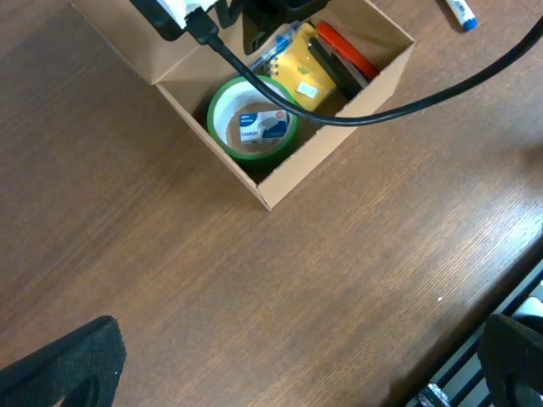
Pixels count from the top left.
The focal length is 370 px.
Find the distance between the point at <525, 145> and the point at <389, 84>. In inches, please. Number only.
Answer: 6.8
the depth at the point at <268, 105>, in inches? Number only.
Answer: 16.0
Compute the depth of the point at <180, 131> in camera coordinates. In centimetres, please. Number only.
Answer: 42.9
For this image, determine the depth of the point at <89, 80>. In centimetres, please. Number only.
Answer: 45.5
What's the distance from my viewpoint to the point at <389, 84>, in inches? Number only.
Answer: 14.0
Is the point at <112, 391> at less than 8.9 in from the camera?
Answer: yes
